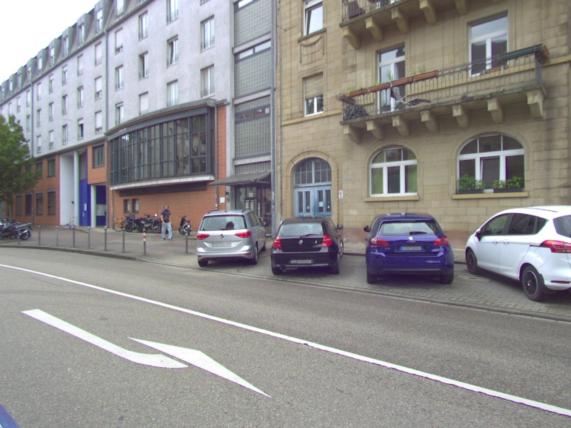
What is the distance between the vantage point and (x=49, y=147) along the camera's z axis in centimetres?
3929

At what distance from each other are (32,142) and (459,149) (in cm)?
4515

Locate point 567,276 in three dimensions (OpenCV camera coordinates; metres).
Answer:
(4.36, 0.93, 5.93)

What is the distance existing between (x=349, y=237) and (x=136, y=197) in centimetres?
1809

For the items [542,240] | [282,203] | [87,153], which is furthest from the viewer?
[87,153]

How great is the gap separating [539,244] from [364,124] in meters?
8.66

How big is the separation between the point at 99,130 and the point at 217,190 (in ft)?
53.6

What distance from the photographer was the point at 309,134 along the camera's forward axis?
17198 millimetres

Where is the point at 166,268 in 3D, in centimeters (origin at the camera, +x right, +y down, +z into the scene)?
(-363, 162, 1181)

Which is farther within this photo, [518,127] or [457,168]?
[457,168]

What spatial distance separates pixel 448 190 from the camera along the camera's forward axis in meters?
12.9

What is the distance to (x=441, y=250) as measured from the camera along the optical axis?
24.7ft

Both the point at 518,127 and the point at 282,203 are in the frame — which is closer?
the point at 518,127

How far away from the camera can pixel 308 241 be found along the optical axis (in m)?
9.05

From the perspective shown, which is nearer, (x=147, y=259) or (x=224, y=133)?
(x=147, y=259)

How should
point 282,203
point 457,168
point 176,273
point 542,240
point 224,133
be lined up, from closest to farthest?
point 542,240 < point 176,273 < point 457,168 < point 282,203 < point 224,133

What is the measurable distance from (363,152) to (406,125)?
2053 mm

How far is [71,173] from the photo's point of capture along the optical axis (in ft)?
126

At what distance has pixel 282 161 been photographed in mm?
18285

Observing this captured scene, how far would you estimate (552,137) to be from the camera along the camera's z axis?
10916mm

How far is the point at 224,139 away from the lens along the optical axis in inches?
833

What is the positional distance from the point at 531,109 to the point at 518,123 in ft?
1.61

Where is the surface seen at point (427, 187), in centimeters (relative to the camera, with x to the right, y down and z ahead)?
(494, -91, 1334)
